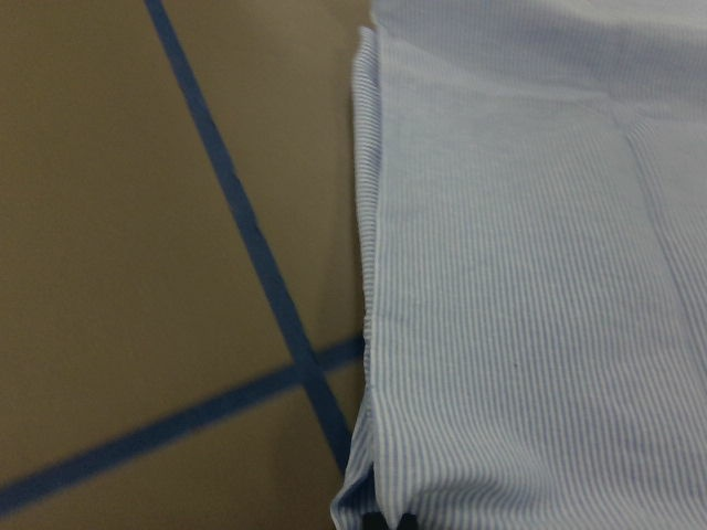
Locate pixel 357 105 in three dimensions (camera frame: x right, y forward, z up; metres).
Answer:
(0.002, 0.276, 0.087)

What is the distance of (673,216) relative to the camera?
0.822ft

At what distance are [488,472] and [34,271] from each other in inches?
8.24

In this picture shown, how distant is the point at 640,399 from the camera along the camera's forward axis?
210mm

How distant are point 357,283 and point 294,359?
0.044 meters

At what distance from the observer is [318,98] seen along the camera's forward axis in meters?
0.289

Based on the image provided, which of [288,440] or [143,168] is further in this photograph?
[143,168]

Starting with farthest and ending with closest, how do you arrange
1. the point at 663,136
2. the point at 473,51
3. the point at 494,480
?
the point at 473,51 → the point at 663,136 → the point at 494,480

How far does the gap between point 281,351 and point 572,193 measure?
0.160m

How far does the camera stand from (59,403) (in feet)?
0.651

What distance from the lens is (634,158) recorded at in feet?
0.879

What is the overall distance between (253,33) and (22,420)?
0.245 metres

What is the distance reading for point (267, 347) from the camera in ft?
0.693

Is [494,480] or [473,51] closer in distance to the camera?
[494,480]

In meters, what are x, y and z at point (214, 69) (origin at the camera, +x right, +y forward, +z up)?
(-0.081, 0.298, 0.116)

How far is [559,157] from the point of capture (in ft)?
0.865

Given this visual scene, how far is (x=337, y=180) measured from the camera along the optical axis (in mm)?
260

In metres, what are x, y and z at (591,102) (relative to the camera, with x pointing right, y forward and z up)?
(0.134, 0.289, 0.093)

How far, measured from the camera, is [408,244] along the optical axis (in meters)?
0.234

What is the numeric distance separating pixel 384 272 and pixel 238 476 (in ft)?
0.329

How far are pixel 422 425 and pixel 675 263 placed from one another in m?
0.147

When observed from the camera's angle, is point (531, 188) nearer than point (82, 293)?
No

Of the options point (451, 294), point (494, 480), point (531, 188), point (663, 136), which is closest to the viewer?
point (494, 480)
